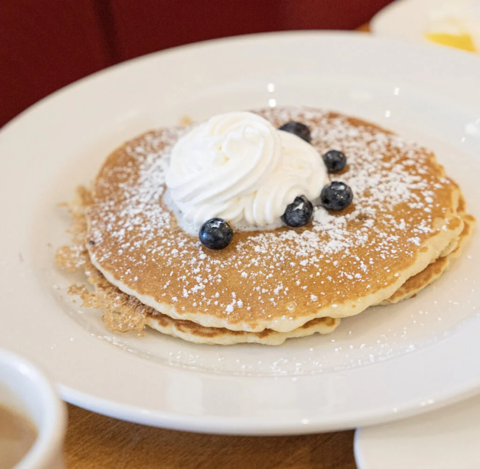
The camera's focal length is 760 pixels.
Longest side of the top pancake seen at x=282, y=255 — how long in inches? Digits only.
6.4
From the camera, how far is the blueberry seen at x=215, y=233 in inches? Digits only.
12.8
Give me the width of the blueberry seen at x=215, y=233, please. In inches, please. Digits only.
0.6
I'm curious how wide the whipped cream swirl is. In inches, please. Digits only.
2.8
